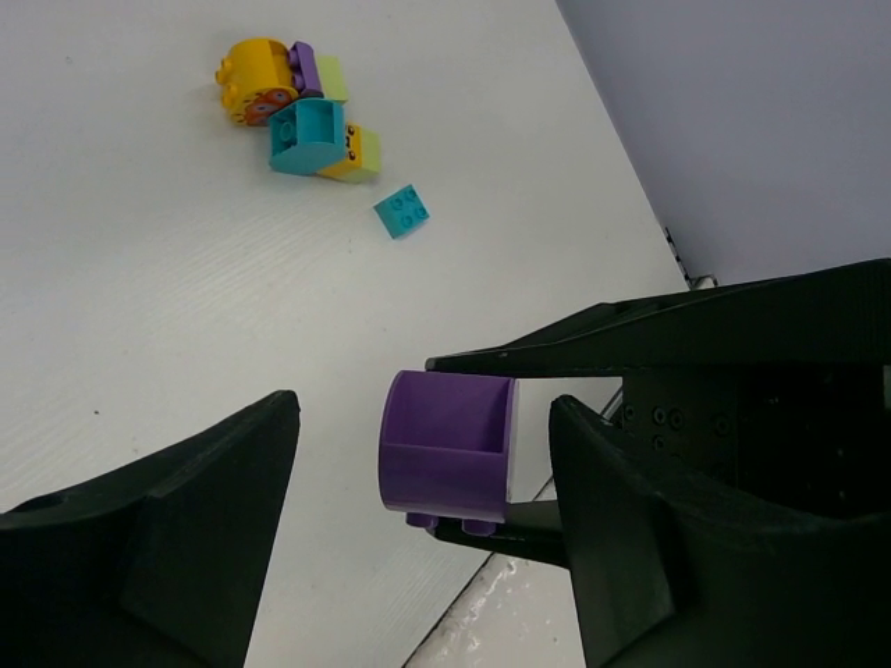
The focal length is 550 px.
the cyan lego @ (308, 131) distance from fingertips ... 28 cm
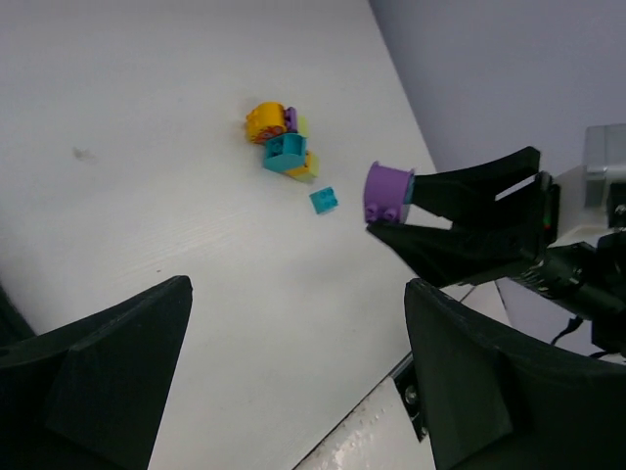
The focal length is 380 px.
the cyan lego @ (286, 151) distance from fingertips ... 38 cm
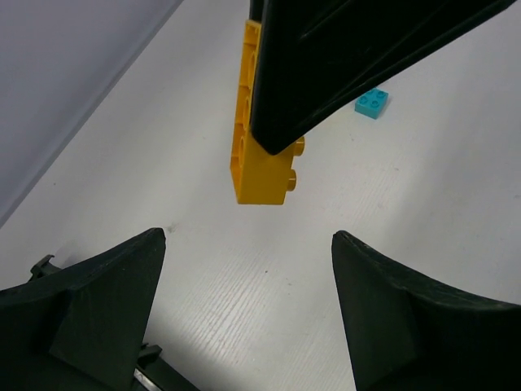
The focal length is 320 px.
the cyan lego @ (369, 105) distance from fingertips ... 33 cm
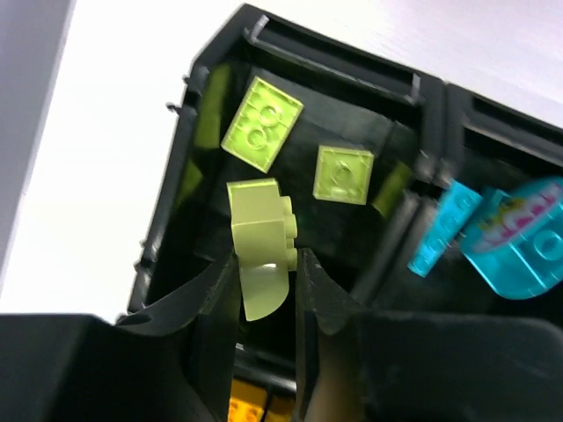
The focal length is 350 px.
the yellow-green brick @ (266, 116) distance from fingertips ... 10 cm
